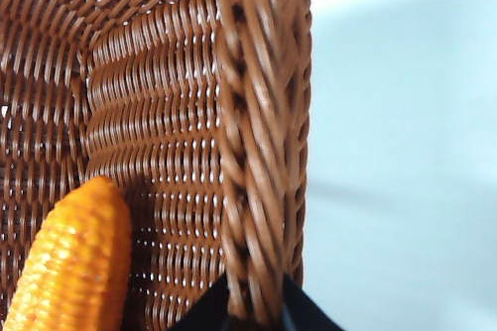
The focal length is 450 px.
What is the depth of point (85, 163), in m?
0.24
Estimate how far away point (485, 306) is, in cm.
25.0
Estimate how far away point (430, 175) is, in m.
0.28
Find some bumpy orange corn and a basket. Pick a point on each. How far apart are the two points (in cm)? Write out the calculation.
Bumpy orange corn: pixel (68, 277), depth ~ 16.8 cm
Basket: pixel (168, 125), depth ~ 19.8 cm
Gap across the image ~ 6.9 cm
Depth gap = 19.8 - 16.8 = 3.0 cm
Distance = sqrt(gap across the image**2 + depth gap**2) = sqrt(6.9**2 + 3.0**2) = 7.5 cm
